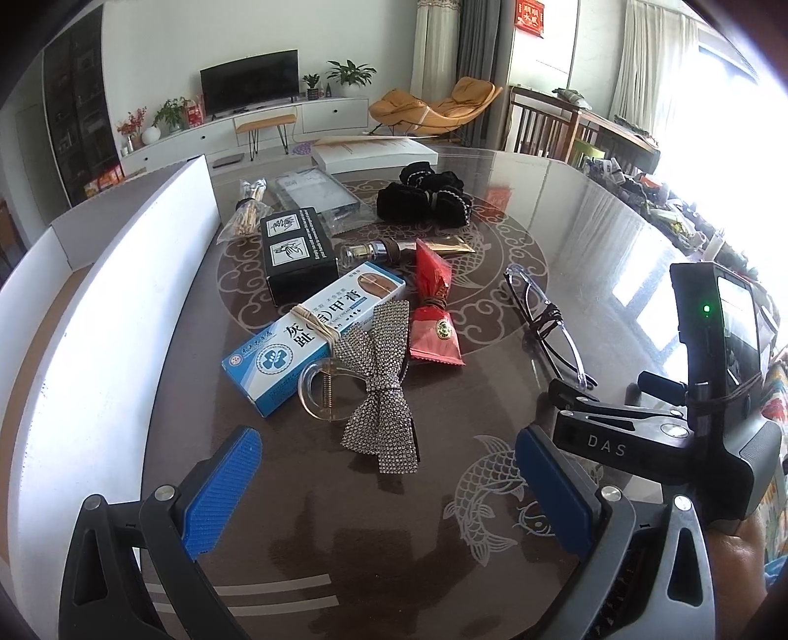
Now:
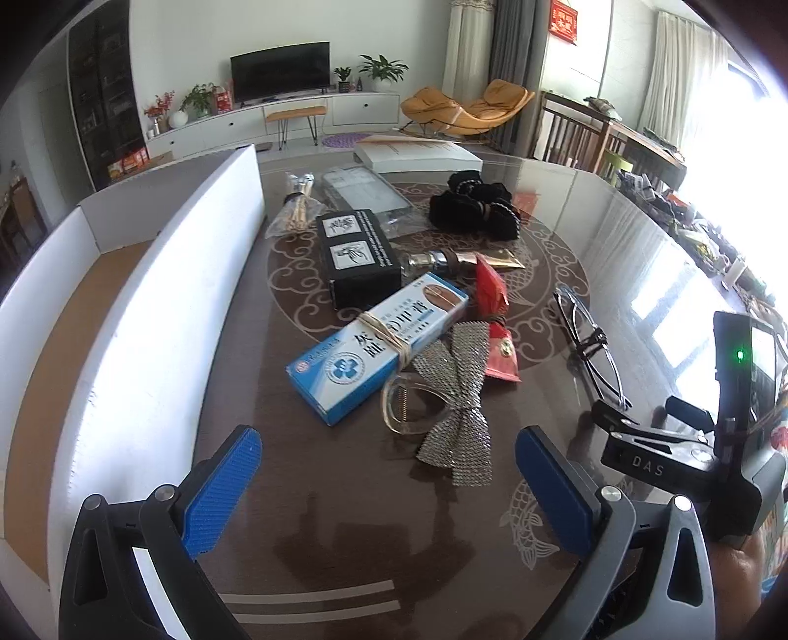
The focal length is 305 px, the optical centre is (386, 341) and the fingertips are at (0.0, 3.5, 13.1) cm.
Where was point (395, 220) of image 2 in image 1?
[342, 216]
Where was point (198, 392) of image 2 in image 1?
[149, 389]
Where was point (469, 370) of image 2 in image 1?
[386, 350]
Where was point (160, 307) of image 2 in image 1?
[108, 310]
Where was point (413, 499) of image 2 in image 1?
[355, 491]
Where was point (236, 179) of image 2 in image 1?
[186, 189]
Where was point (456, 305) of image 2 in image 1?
[391, 291]
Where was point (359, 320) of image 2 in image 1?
[291, 313]
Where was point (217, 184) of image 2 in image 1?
[163, 195]
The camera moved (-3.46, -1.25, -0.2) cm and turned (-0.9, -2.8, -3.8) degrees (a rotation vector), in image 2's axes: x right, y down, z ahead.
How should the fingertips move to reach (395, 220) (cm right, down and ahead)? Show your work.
Match in image 1: (342, 216)
Lens distortion: too large to triangulate
Depth: about 31.6 cm
Right of the camera: about 1.1 cm
Down from the camera: about -13.3 cm
From the fingertips = (right, down, depth) - fingertips = (1.1, -13.3, 31.6) - (0.0, 3.5, 13.1) = (1.1, -16.8, 18.5) cm
Would the fingertips close on that exact spot? no
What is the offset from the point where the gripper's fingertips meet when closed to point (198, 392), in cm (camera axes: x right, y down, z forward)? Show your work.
Match in image 1: (149, 389)
Lens distortion: too large to triangulate
Depth: about 17.9 cm
Right of the camera: about -12.9 cm
Down from the camera: about 3.5 cm
From the fingertips = (right, down, depth) - fingertips = (-12.9, 3.5, 17.9) - (0.0, 3.5, 13.1) = (-12.9, 0.0, 4.8) cm
Would the fingertips close on that exact spot? no
